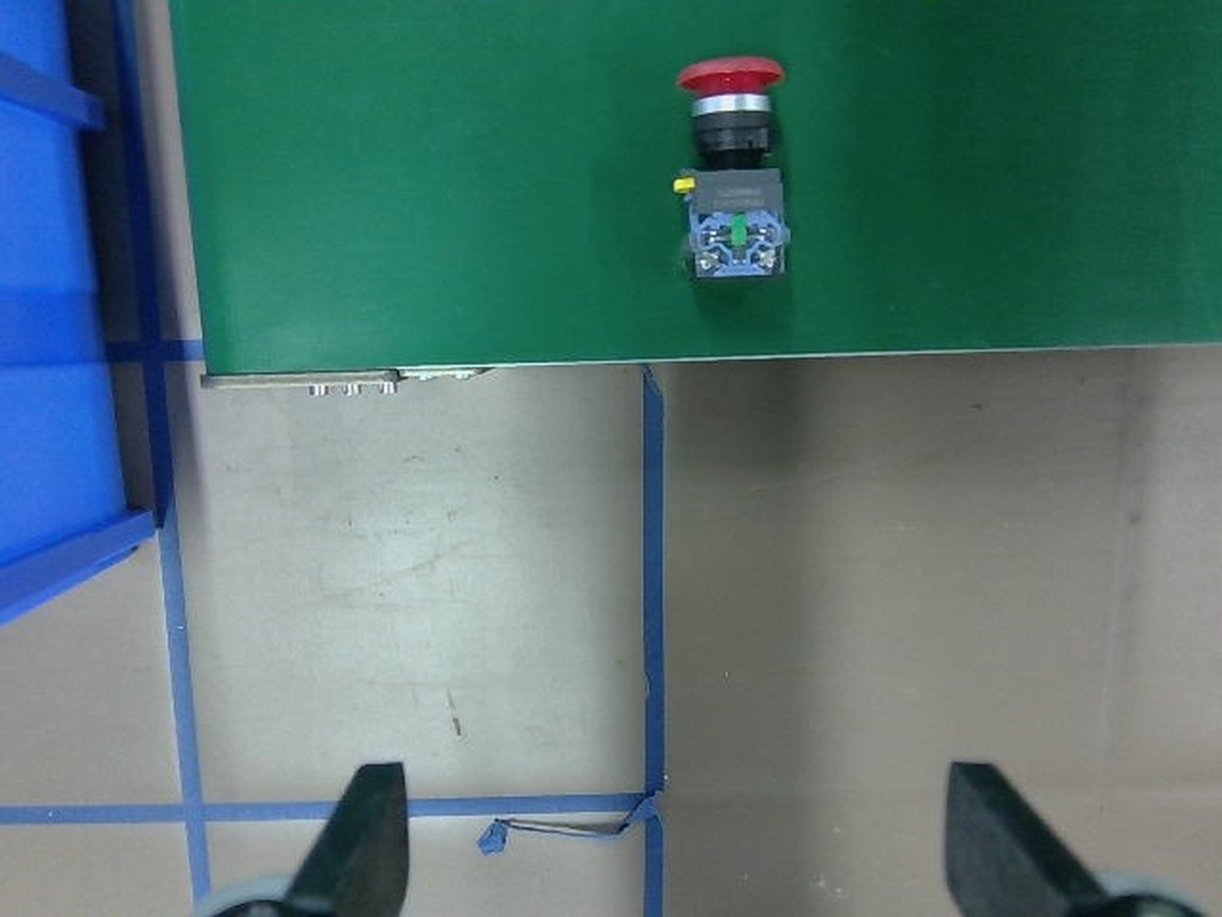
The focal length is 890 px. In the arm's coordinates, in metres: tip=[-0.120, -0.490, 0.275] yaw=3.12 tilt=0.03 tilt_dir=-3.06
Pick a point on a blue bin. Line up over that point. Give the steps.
Blue bin: at (69, 524)
Where the gripper would land: (626, 514)
Offset right in the image ≈ -0.242 m
Offset up in the image ≈ 0.011 m
Image right, in the arm's axes = (cos(yaw), sin(yaw)) = (cos(3.12), sin(3.12)) = (-1.000, 0.022)
Image up, in the arm's axes = (-sin(yaw), cos(yaw)) = (-0.022, -1.000)
Move = offset right × image right + offset up × image up = -0.242 × (-1.000, 0.022) + 0.011 × (-0.022, -1.000) = (0.242, -0.016) m
Goal = tip + move = (-0.120, -0.490) + (0.242, -0.016) = (0.122, -0.506) m
Distance to move = √(0.242² + (-0.016)²) = 0.243 m
Lined up already (within 0.02 m)? 0.243 ≥ 0.02, so no
